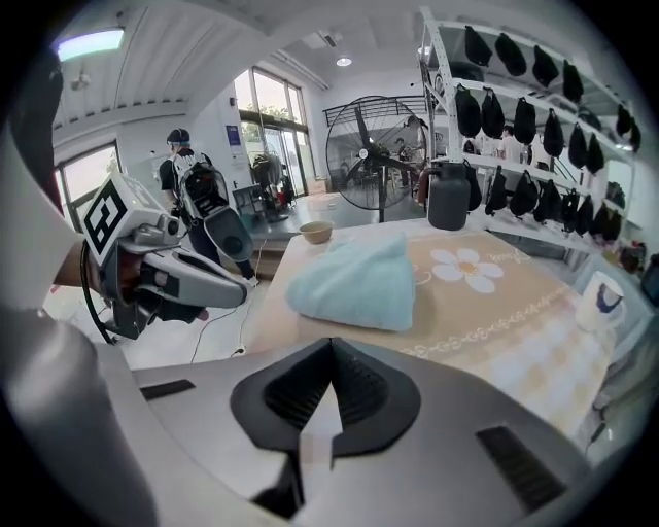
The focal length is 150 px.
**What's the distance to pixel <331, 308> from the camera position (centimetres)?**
20.8 centimetres

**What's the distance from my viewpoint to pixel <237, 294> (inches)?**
5.3 inches

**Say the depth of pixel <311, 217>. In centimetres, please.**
268.2 centimetres

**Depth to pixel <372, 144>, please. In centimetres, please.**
89.0 centimetres

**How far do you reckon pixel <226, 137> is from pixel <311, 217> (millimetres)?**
2453 millimetres

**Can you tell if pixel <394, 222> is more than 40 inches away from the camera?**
nope

